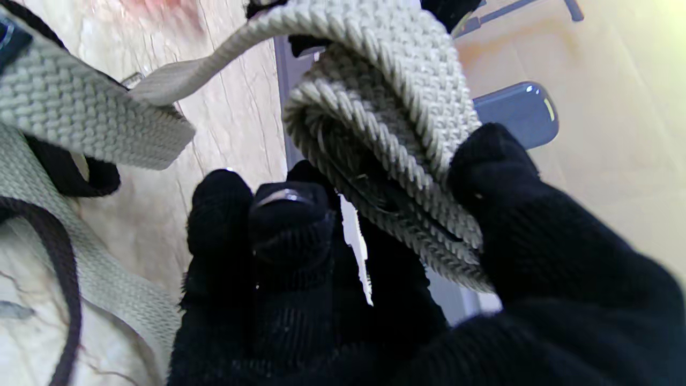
* **the surface at (x=427, y=180) / the surface at (x=147, y=276) distance:** 25.5 centimetres
* **the surface at (x=427, y=180) camera distance:** 9.4 centimetres
* **depth to the surface at (x=330, y=87):** 8.5 centimetres
* **distance the surface at (x=631, y=155) to the surface at (x=75, y=270):** 48.5 centimetres
* **distance camera to the surface at (x=75, y=270):** 16.9 centimetres
* **the surface at (x=631, y=155) or the surface at (x=29, y=236) in front:** The surface at (x=29, y=236)
